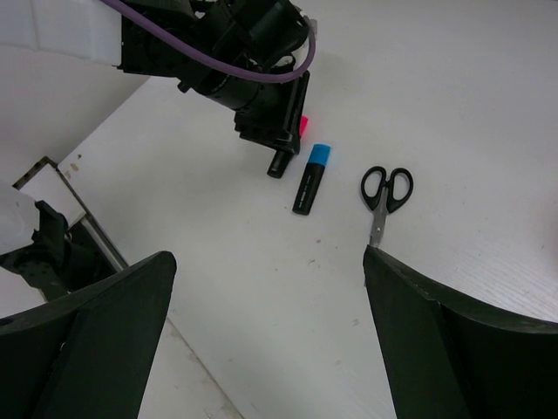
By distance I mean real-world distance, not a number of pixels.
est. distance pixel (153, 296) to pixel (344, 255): 0.32 m.
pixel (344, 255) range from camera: 0.42 m.
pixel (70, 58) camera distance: 0.63 m.
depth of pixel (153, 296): 0.12 m.
